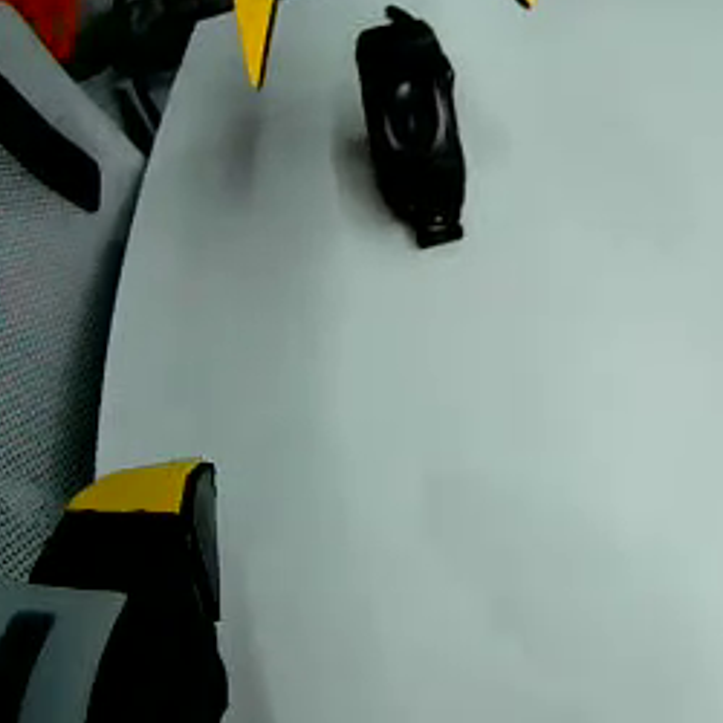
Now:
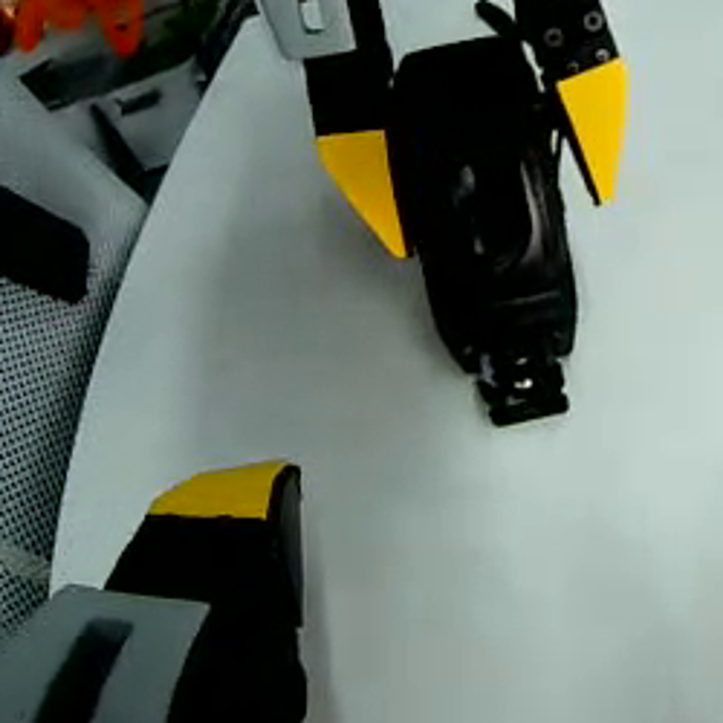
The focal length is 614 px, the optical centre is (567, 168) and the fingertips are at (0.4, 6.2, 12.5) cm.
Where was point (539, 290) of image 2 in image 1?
[446, 158]
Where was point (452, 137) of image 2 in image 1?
[393, 62]
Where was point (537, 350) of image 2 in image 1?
[449, 202]
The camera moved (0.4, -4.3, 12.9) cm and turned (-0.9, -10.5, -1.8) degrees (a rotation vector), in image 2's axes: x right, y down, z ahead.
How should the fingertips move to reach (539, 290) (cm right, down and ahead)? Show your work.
In image 1: (446, 158)
Lens distortion: small
With the camera's turn undone = (446, 158) rotated by (0.9, 10.5, 1.8) degrees = (561, 147)
Disparity in y = 147 - 290 = -143 px
Pixels from centre = 147 - 168 = -21 px
Depth = (focal length × move down - pixels from centre × move ahead) / disparity = (614 × (-4.3) - (-21) × 12.9) / (-143) = (-2640.2 - (-270.9)) / (-143) = -2369.3 / (-143) = 16.6 cm
Right of the camera = (x - centre x) × depth / focal length = (539 - 567) × 16.6 / 614 = -0.8 cm
Down from the camera = (y - centre y) × depth / focal length = (290 - 168) × 16.6 / 614 = 3.3 cm
From the fingertips = (right, down, depth) - fingertips = (-0.8, 3.3, 16.6) - (0.4, 6.2, 12.5) = (-1.2, -2.9, 4.1) cm
Between the fingers? no
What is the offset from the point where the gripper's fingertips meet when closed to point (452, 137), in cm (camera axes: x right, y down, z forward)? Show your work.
In image 1: (393, 62)
Lens distortion: too large to triangulate
Depth ≈ 15.9 cm
Right of the camera = (x - centre x) × depth / focal length = (452 - 567) × 15.9 / 614 = -3.0 cm
Down from the camera = (y - centre y) × depth / focal length = (137 - 168) × 15.9 / 614 = -0.8 cm
From the fingertips = (right, down, depth) - fingertips = (-3.0, -0.8, 15.9) - (0.4, 6.2, 12.5) = (-3.4, -7.0, 3.4) cm
Between the fingers? no
